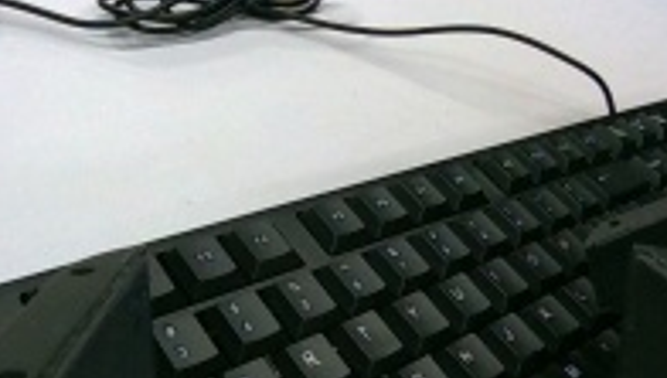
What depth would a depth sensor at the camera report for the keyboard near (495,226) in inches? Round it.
10

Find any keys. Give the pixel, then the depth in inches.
(376,359), 8 inches

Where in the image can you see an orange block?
Can't see any orange block

